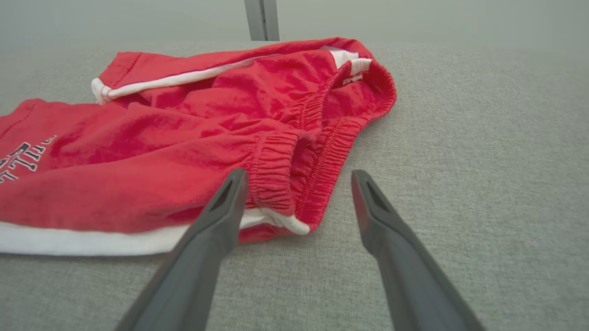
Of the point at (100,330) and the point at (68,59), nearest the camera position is the point at (100,330).
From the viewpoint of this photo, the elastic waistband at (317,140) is 17.7cm away.
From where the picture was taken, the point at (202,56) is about 24.8cm away.
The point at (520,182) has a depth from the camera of 17.2cm.
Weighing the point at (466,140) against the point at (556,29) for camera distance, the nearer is the point at (466,140).
